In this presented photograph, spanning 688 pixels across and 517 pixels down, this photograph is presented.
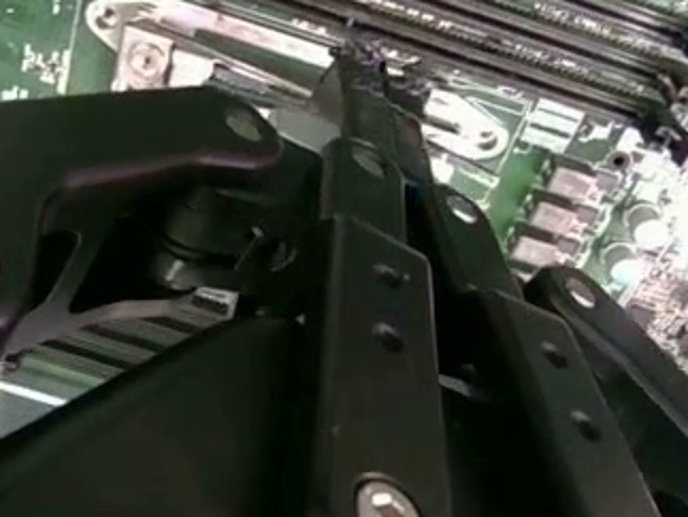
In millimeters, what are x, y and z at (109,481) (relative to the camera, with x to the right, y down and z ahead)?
(-18, 17, 65)

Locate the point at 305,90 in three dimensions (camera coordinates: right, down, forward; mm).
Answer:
(-9, -39, 193)

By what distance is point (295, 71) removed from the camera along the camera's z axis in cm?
19.1

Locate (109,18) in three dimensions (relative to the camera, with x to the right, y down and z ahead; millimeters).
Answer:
(-55, -56, 190)

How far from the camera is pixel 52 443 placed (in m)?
0.065

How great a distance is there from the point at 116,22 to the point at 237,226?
0.101 meters

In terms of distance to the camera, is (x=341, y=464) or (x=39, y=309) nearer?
(x=341, y=464)

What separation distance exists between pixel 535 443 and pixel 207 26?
0.440 feet

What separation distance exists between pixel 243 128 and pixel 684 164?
0.113 m

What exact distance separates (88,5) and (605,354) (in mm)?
137

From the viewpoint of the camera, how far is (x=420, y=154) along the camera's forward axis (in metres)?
0.134

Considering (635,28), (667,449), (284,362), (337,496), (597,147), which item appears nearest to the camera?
(337,496)

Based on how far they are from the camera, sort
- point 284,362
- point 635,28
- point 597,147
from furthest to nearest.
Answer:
point 597,147
point 635,28
point 284,362

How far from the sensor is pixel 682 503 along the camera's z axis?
10.2 centimetres

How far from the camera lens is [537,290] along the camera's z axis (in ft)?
0.401

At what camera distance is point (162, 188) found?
3.89 inches

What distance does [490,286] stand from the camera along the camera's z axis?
0.109 metres

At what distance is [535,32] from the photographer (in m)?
0.182

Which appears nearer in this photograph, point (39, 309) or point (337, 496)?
point (337, 496)

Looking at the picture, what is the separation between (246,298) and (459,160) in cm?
10.6

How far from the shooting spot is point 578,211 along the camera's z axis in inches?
8.17

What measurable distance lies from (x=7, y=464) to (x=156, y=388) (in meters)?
0.015

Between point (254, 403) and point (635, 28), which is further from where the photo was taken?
point (635, 28)
